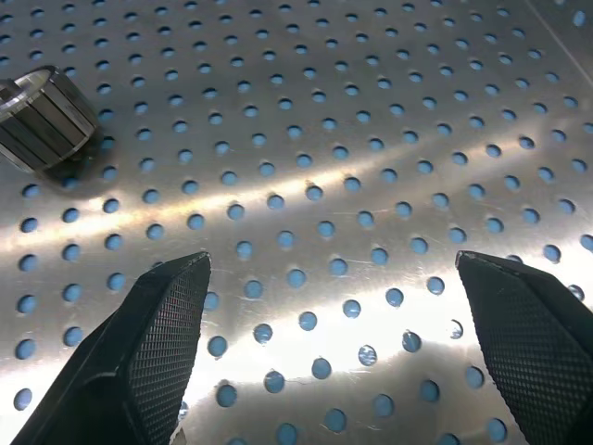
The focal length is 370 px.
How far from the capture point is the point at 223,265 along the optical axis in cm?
15.0

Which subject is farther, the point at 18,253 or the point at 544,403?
the point at 18,253

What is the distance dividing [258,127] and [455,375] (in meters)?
0.136

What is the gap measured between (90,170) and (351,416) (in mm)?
152

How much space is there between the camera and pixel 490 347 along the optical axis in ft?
0.282

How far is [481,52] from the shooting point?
7.97 inches

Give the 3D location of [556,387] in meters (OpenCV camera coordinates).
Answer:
(0.047, 0.029, 0.065)

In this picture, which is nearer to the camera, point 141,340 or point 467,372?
point 141,340

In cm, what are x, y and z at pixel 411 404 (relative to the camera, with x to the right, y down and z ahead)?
(4.3, 6.5, 12.9)

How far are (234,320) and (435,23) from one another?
0.650ft

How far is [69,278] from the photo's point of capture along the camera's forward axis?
0.481 ft

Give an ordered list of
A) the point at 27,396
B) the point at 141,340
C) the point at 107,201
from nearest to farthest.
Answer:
the point at 141,340 < the point at 27,396 < the point at 107,201

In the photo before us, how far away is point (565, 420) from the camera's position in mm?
63

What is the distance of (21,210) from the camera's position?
15.8cm

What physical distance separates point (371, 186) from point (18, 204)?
156mm

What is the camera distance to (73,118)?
0.499ft

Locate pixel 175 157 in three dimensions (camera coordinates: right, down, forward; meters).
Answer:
(-0.054, -0.030, 0.172)

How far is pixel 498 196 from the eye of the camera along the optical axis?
0.164m

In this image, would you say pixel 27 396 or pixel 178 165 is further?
pixel 178 165

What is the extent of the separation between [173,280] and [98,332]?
0.017 m

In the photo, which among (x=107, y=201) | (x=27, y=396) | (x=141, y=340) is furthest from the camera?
(x=107, y=201)

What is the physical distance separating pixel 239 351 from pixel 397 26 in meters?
0.194

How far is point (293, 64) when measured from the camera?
196 mm
